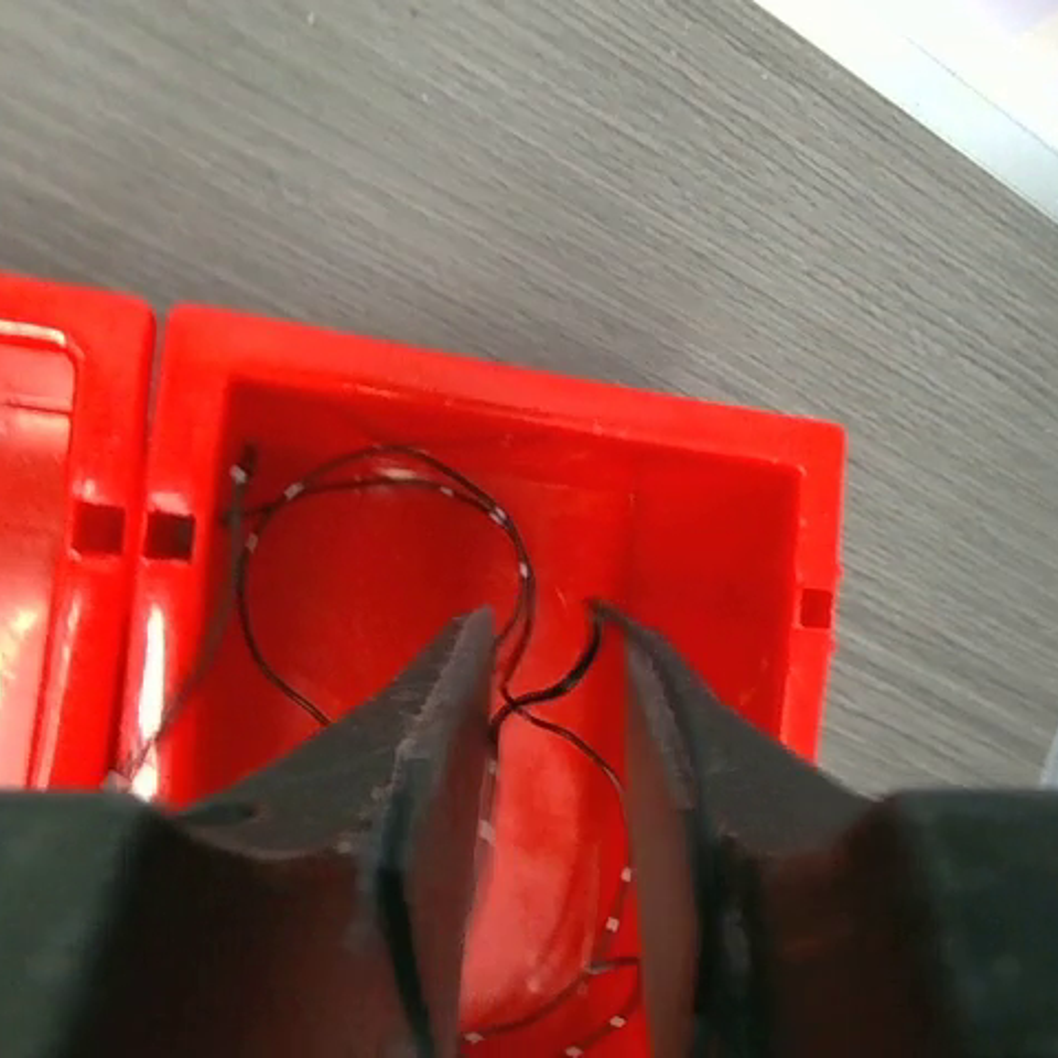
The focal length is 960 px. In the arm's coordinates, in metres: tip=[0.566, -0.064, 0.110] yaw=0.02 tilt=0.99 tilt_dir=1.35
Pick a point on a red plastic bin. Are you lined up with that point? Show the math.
Red plastic bin: at (549, 435)
Where the gripper would land if lowered straight down: (436, 623)
Offset right in the picture ~ 0.004 m
Offset up in the picture ~ 0.035 m
Picture right, in the arm's axes = (cos(yaw), sin(yaw)) = (cos(0.02), sin(0.02)) = (1.000, 0.020)
Picture up, in the arm's axes = (-sin(yaw), cos(yaw)) = (-0.020, 1.000)
Move = offset right * picture right + offset up * picture up = 0.004 * (1.000, 0.020) + 0.035 * (-0.020, 1.000) = (0.003, 0.035) m
Target = tip + move = (0.566, -0.064) + (0.003, 0.035) = (0.569, -0.029) m
Length of the move = sqrt(0.003**2 + 0.035**2) = 0.035 m
Lined up (within 0.02 m)? 0.035 >= 0.02, so no
